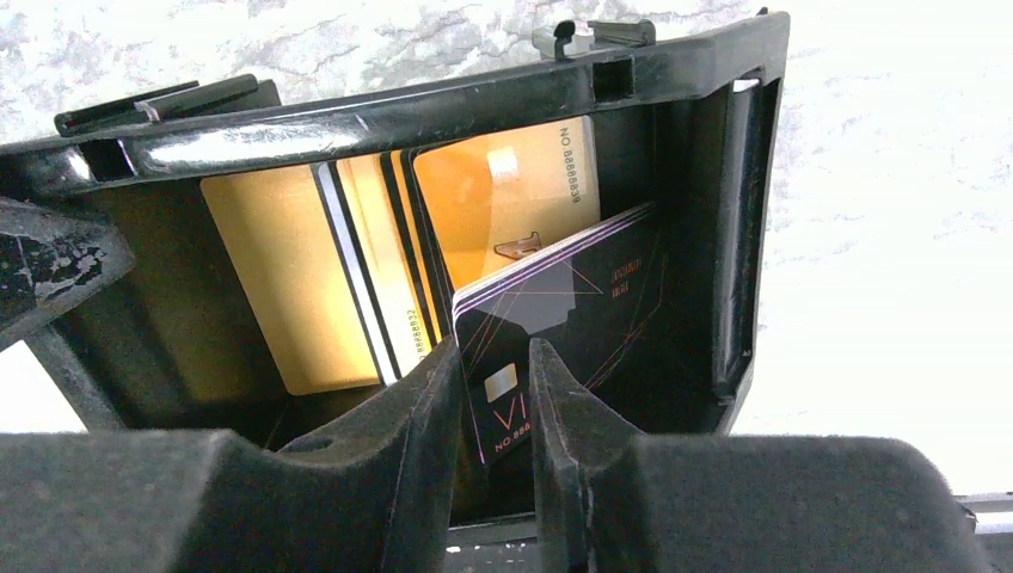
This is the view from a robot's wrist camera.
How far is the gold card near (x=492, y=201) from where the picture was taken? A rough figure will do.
186 millimeters.
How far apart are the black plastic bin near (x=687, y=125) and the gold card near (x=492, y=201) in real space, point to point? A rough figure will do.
70 millimeters.
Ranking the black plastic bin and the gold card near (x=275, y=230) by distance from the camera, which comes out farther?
The gold card.
